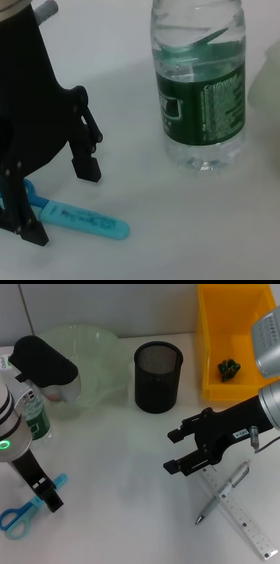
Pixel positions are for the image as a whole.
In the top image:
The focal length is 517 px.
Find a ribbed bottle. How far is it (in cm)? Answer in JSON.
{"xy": [199, 66], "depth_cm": 32.7}
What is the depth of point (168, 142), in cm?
39.0
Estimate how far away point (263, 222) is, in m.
0.339
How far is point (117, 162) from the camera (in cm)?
41.5
